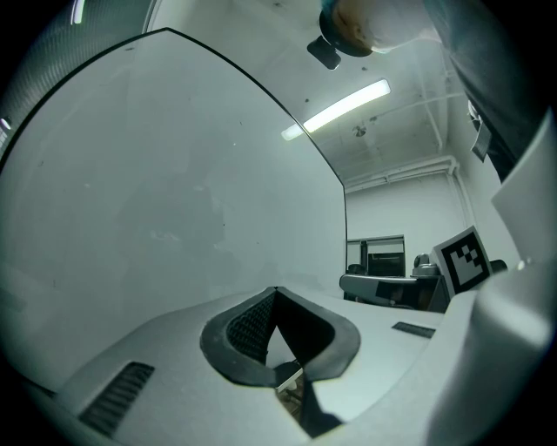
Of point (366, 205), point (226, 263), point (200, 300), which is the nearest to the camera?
point (200, 300)

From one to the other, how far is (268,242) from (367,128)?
2419 millimetres

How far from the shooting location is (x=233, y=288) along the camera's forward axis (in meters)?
0.194

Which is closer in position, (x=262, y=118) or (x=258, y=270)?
(x=258, y=270)

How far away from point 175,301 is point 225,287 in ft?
0.250

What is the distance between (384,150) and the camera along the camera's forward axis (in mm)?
1781

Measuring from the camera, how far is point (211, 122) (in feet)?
0.633

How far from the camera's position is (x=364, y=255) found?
2.200 m

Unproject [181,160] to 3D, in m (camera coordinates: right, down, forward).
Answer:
(-0.141, -0.091, 0.157)

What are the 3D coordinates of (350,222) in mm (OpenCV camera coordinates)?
(1470, -4, 2466)

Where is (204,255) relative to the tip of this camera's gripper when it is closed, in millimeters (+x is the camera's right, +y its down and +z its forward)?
(-112, -6, 61)

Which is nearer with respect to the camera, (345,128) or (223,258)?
(223,258)

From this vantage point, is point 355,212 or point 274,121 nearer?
point 274,121

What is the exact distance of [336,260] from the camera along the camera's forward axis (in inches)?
20.99

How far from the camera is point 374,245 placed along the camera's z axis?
2.141 metres

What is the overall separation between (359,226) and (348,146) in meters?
1.487

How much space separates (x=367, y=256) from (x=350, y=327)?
2.740 m

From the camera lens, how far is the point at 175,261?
14.1 centimetres

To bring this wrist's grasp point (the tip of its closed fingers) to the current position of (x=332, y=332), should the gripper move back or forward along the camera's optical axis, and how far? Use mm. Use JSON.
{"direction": "back", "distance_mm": 57}

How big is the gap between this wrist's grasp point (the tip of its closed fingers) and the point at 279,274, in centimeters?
17.5

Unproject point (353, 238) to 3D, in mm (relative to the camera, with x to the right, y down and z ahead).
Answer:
(1497, 306, 2369)

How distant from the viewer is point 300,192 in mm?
380

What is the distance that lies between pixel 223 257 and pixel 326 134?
7.851 ft

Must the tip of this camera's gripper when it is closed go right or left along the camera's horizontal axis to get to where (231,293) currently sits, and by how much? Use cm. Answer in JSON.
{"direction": "left", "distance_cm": 8.1}

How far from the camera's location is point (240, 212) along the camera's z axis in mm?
225

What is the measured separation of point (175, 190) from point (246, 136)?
19.0 centimetres

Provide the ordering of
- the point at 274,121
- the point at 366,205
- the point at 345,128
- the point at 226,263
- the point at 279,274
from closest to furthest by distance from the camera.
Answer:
the point at 226,263
the point at 279,274
the point at 274,121
the point at 345,128
the point at 366,205
